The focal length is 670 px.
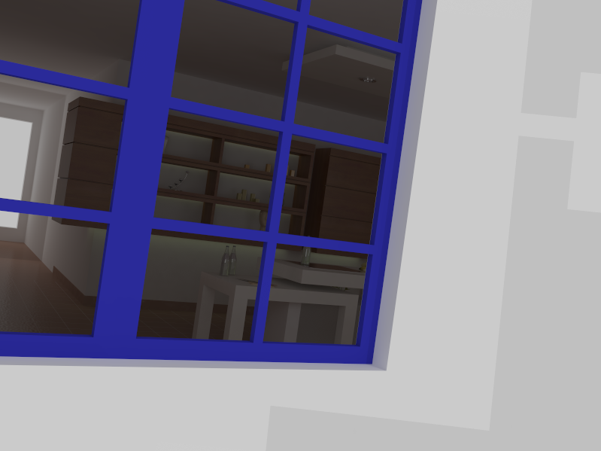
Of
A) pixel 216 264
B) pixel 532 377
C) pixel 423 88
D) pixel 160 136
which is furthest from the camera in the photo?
pixel 216 264

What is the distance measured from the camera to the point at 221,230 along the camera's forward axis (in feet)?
6.40

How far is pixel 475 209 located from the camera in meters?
2.27

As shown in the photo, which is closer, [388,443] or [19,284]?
[388,443]

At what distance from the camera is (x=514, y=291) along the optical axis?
7.81 feet

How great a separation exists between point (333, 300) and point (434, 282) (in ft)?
9.14

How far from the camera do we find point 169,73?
1850 millimetres

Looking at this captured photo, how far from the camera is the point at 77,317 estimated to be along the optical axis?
241 inches

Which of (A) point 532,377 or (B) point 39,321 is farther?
(B) point 39,321

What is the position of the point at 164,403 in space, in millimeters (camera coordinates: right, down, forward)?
(-366, 478, 1825)

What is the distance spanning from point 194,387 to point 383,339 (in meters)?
0.65

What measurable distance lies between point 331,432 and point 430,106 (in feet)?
3.55

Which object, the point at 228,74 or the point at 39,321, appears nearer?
the point at 39,321

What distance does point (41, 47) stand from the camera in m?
6.73

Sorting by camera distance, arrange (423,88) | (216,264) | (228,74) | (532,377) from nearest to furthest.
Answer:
(423,88) < (532,377) < (228,74) < (216,264)

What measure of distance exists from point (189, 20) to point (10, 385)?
3.82 m

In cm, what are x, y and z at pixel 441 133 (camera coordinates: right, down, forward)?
(47, -30, 218)

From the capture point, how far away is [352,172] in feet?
25.1

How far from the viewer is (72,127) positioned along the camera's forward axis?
642 cm

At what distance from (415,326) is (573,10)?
1313 millimetres

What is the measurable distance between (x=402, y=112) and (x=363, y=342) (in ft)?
2.54

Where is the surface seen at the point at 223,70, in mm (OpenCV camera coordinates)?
(-762, -1526, 6571)

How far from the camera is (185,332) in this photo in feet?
19.9
